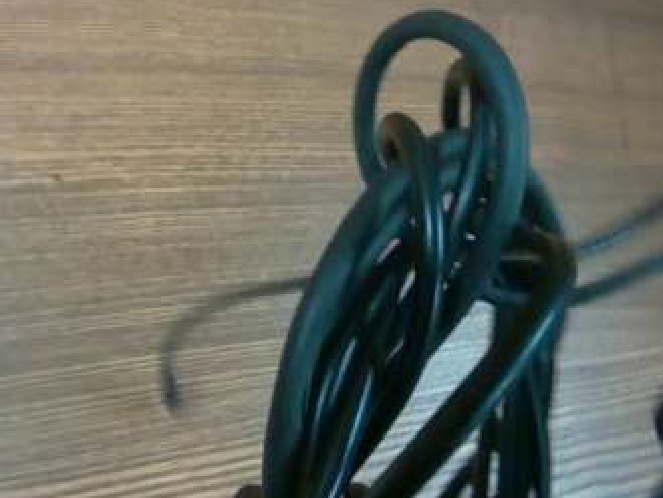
What's the camera's distance to point column 623, row 430? Answer in a sentence. Answer: The depth is 15.3 inches.
So how much further back is point column 436, row 7 than point column 97, row 253, then? Answer in a sentence. Answer: It's 4.4 inches deeper.
Please estimate how far point column 623, row 430 lies from point column 172, row 369. Tell me briefly. Answer: approx 10.7 inches
Is point column 619, row 190 more remote from the camera than point column 172, row 369? Answer yes or no. Answer: yes
I need the actual distance from point column 250, row 99 to point column 651, row 436, not the on-screen one. Answer in a sentence. Answer: It comes to 12.1 inches.
What depth does the camera see point column 651, row 436 at? Tell me briefly. Answer: Close to 15.6 inches.
Next, the distance between point column 436, row 7 and point column 97, row 253. Tell me briefly. Answer: About 9.6 inches, straight-line.
What's the depth of point column 250, row 99 in this frame? Answer in a sentence. Answer: That's 12.9 inches.
